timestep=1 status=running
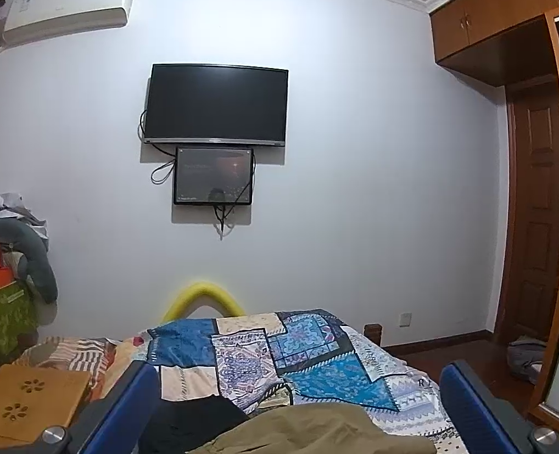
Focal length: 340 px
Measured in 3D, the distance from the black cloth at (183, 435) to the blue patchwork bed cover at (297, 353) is 44 cm.
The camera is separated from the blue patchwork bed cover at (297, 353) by 92 cm.
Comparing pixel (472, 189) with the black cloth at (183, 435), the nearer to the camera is the black cloth at (183, 435).
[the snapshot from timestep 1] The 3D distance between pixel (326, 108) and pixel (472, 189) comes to 120 cm.
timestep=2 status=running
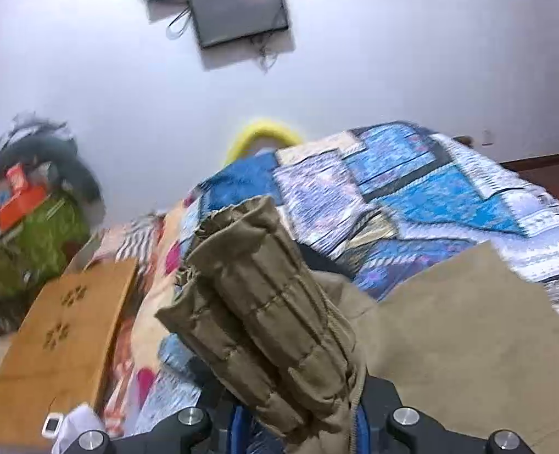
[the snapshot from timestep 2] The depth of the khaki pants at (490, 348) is 22 cm.
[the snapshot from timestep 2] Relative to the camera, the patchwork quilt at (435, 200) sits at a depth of 54 cm.
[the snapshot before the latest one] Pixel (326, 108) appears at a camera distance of 184 cm.
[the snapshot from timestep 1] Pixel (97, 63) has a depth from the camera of 155 cm.
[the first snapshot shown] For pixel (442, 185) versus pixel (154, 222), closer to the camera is pixel (154, 222).
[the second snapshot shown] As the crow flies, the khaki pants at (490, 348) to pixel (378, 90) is 153 cm.
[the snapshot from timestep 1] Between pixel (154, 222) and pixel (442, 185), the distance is 178 cm.
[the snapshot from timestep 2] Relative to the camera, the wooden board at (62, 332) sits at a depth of 58 cm.
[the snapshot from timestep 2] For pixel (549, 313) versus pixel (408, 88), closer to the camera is pixel (549, 313).
